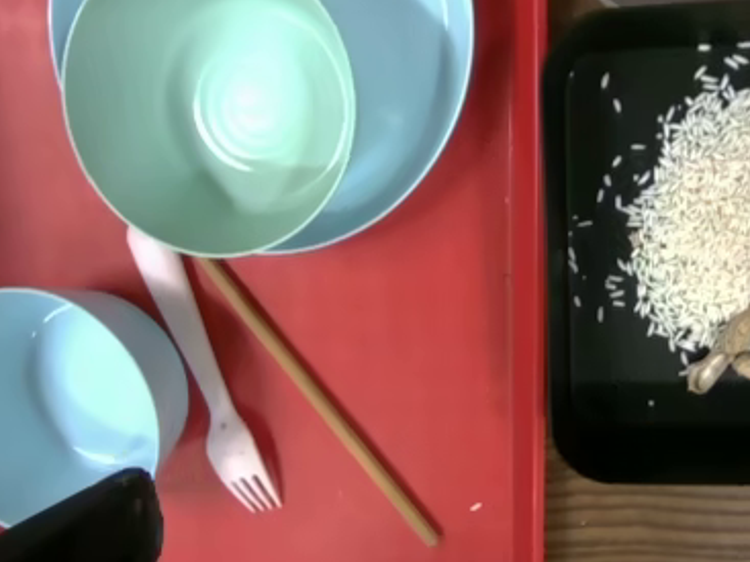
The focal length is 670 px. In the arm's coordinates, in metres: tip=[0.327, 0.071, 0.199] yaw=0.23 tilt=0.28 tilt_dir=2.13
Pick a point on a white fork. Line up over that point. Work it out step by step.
White fork: pixel (205, 385)
Spot straight below the gripper: (521, 263)
Offset right in the image ≈ -0.155 m
Offset up in the image ≈ -0.065 m
Image right, in the arm's axes = (cos(yaw), sin(yaw)) = (cos(0.23), sin(0.23)) = (0.974, 0.228)
Image up, in the arm's axes = (-sin(yaw), cos(yaw)) = (-0.228, 0.974)
Move = offset right × image right + offset up × image up = -0.155 × (0.974, 0.228) + (-0.065) × (-0.228, 0.974) = (-0.136, -0.099) m
New position = tip + move = (0.327, 0.071) + (-0.136, -0.099) = (0.191, -0.028) m
Distance to move = √((-0.136)² + (-0.099)²) = 0.168 m
Lined up before moving (within 0.02 m)? 0.168 ≥ 0.02, so no
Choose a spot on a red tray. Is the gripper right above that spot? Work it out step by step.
Red tray: pixel (513, 303)
Spot straight below the gripper: (521, 263)
Offset right in the image ≈ -0.004 m
Offset up in the image ≈ -0.020 m
Image right, in the arm's axes = (cos(yaw), sin(yaw)) = (cos(0.23), sin(0.23)) = (0.974, 0.228)
Image up, in the arm's axes = (-sin(yaw), cos(yaw)) = (-0.228, 0.974)
Move = offset right × image right + offset up × image up = -0.004 × (0.974, 0.228) + (-0.020) × (-0.228, 0.974) = (0.001, -0.020) m
New position = tip + move = (0.327, 0.071) + (0.001, -0.020) = (0.328, 0.051) m
Distance to move = √(0.001² + (-0.020)²) = 0.02002 m
Lined up (within 0.02 m)? 0.02002 ≥ 0.02, so no
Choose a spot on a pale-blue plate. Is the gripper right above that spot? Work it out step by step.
Pale-blue plate: pixel (422, 17)
Spot straight below the gripper: (521, 263)
Offset right in the image ≈ -0.043 m
Offset up in the image ≈ 0.105 m
Image right, in the arm's axes = (cos(yaw), sin(yaw)) = (cos(0.23), sin(0.23)) = (0.974, 0.228)
Image up, in the arm's axes = (-sin(yaw), cos(yaw)) = (-0.228, 0.974)
Move = offset right × image right + offset up × image up = -0.043 × (0.974, 0.228) + 0.105 × (-0.228, 0.974) = (-0.066, 0.092) m
New position = tip + move = (0.327, 0.071) + (-0.066, 0.092) = (0.261, 0.163) m
Distance to move = √((-0.066)² + 0.092²) = 0.113 m
Lined up (within 0.02 m)? 0.113 ≥ 0.02, so no
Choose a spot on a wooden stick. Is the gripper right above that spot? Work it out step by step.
Wooden stick: pixel (323, 411)
Spot straight below the gripper: (521, 263)
Offset right in the image ≈ -0.095 m
Offset up in the image ≈ -0.075 m
Image right, in the arm's axes = (cos(yaw), sin(yaw)) = (cos(0.23), sin(0.23)) = (0.974, 0.228)
Image up, in the arm's axes = (-sin(yaw), cos(yaw)) = (-0.228, 0.974)
Move = offset right × image right + offset up × image up = -0.095 × (0.974, 0.228) + (-0.075) × (-0.228, 0.974) = (-0.075, -0.095) m
New position = tip + move = (0.327, 0.071) + (-0.075, -0.095) = (0.252, -0.024) m
Distance to move = √((-0.075)² + (-0.095)²) = 0.121 m
Lined up (within 0.02 m)? 0.121 ≥ 0.02, so no
